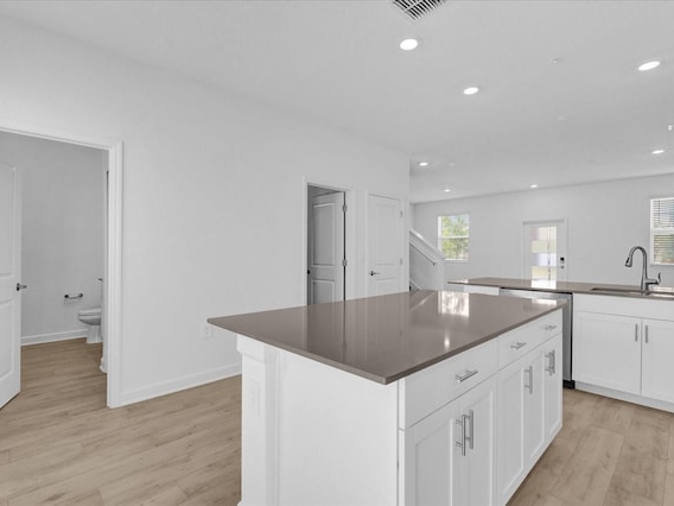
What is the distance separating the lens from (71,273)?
4.93 metres

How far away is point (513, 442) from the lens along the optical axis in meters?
1.61

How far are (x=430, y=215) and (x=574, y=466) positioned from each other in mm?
8946

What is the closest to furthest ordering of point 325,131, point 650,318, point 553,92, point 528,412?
1. point 528,412
2. point 650,318
3. point 553,92
4. point 325,131

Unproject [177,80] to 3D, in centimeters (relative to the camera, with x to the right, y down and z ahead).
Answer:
(-135, -146, 307)

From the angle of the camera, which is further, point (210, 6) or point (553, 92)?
point (553, 92)

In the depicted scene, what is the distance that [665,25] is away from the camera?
7.61ft

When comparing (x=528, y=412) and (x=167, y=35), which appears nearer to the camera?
(x=528, y=412)

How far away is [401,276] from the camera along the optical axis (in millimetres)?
5134

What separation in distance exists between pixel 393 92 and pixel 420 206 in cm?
772

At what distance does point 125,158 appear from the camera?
9.16ft

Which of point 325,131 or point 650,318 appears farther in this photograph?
point 325,131

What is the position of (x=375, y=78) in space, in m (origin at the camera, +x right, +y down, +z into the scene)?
(0.33, -1.49, 3.11)

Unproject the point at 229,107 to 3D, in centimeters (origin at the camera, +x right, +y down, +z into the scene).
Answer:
(-100, -136, 340)

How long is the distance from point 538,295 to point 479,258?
6495mm

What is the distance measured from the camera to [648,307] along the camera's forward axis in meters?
2.71

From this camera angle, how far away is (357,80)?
3140 millimetres

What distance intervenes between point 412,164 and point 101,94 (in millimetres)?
4588

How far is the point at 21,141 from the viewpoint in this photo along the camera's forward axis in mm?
4646

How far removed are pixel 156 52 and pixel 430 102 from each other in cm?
245

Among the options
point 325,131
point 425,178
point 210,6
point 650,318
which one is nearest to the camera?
point 210,6

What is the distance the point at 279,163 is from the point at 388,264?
204cm

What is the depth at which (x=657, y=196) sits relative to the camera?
6797 mm
